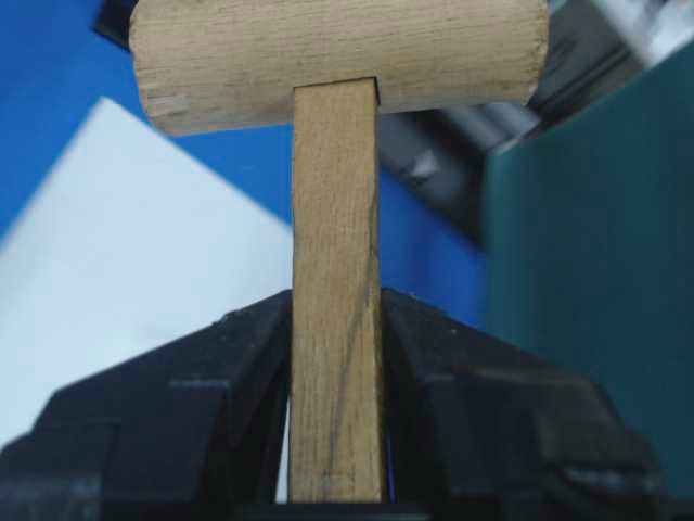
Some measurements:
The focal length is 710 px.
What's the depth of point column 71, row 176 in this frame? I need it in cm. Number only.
36.8
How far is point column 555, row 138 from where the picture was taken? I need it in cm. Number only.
59.5
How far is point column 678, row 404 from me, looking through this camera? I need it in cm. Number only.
37.1
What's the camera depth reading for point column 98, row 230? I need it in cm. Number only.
36.0
